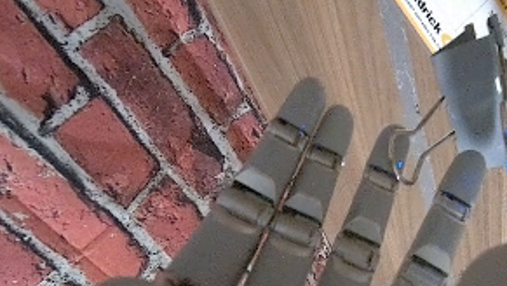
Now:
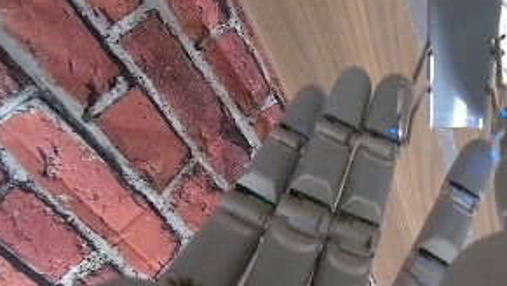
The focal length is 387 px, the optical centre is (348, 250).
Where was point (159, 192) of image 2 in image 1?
[124, 207]
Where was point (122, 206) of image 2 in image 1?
[85, 223]
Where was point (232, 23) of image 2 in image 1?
[203, 28]
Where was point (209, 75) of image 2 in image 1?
[179, 83]
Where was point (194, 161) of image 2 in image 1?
[162, 173]
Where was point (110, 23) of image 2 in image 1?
[68, 30]
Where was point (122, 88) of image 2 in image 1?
[83, 98]
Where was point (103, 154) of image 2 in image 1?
[62, 169]
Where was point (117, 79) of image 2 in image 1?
[77, 89]
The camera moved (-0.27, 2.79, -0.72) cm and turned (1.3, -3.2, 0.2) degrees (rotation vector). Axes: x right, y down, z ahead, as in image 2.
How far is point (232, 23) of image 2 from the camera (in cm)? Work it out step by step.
Match in image 1: (203, 28)
Lens distortion: small, but non-square pixels can throw off triangulation
Depth by eye ≈ 46.4 cm
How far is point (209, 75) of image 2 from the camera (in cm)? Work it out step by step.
Match in image 1: (179, 83)
Lens distortion: small, but non-square pixels can throw off triangulation
Depth by eye ≈ 45.6 cm
